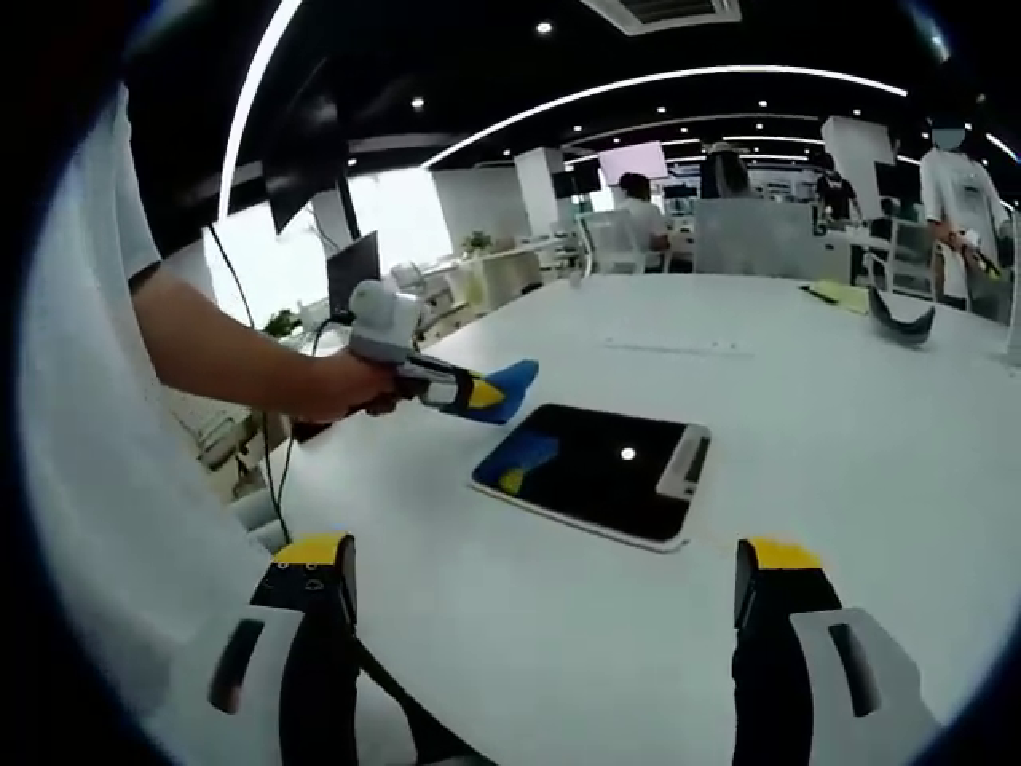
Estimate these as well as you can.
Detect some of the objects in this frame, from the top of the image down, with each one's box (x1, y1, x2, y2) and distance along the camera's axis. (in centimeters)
black computer monitor: [552, 161, 601, 199], 329.7 cm
black computer monitor: [664, 184, 699, 199], 491.1 cm
white office chair: [578, 211, 646, 276], 214.8 cm
black computer monitor: [327, 231, 380, 318], 79.6 cm
green potted plant: [463, 231, 493, 259], 413.5 cm
white office chair: [391, 262, 428, 297], 376.2 cm
green potted plant: [263, 308, 300, 340], 212.9 cm
black tablet: [472, 404, 710, 552], 29.9 cm

